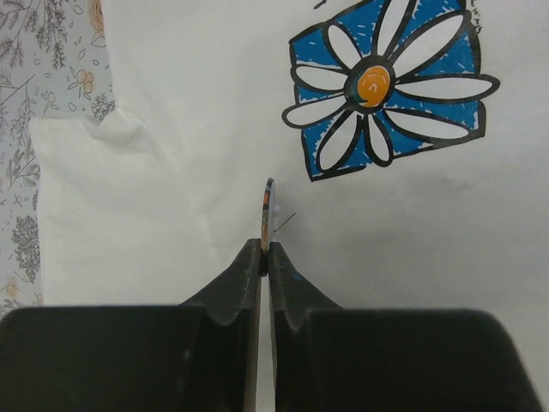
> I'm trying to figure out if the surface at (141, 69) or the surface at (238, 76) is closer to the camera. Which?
surface at (238, 76)
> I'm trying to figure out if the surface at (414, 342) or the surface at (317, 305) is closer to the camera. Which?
surface at (414, 342)
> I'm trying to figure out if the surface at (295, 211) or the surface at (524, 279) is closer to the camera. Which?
surface at (524, 279)
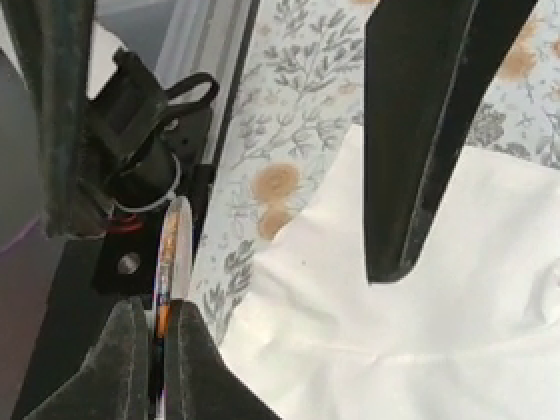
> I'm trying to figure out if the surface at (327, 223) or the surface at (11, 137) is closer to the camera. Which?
surface at (327, 223)
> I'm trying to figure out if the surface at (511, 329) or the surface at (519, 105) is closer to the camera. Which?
surface at (511, 329)
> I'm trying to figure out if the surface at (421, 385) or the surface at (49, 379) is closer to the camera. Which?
surface at (421, 385)
